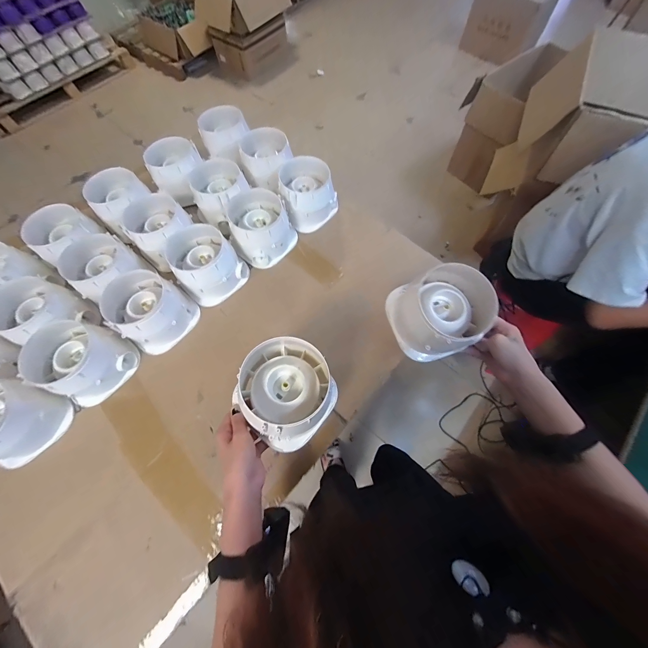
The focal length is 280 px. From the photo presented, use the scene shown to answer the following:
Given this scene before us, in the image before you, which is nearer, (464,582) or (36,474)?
(464,582)

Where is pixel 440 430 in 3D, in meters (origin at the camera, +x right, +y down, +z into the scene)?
(0.563, 0.518, 1.343)

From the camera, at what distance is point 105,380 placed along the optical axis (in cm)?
50.2

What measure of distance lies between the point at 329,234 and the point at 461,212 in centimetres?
166.2

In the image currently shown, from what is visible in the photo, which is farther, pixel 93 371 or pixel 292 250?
pixel 292 250

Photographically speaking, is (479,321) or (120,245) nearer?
(479,321)

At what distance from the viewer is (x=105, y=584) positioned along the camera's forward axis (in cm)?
41.6

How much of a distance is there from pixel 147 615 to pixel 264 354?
429 mm

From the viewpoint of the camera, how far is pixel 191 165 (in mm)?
661

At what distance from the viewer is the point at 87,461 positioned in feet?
1.597

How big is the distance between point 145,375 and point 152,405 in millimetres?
64

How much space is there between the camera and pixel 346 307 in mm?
615

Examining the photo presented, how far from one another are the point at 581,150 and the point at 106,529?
1627 mm

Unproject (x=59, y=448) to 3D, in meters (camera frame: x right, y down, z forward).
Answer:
(-0.475, 0.224, 0.499)

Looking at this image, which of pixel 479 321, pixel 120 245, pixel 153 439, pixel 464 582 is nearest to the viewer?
pixel 464 582

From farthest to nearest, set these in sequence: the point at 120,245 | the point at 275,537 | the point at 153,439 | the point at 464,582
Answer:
the point at 120,245 > the point at 153,439 > the point at 275,537 > the point at 464,582

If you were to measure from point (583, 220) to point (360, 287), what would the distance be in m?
0.611

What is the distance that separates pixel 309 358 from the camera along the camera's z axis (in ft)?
1.402

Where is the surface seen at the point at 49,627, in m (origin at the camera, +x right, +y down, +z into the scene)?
(-0.402, 0.444, 0.406)

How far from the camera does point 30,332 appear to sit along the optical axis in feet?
1.675

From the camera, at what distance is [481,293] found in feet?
1.400

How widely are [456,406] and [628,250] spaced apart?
0.950 meters

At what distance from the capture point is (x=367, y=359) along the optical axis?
0.600m
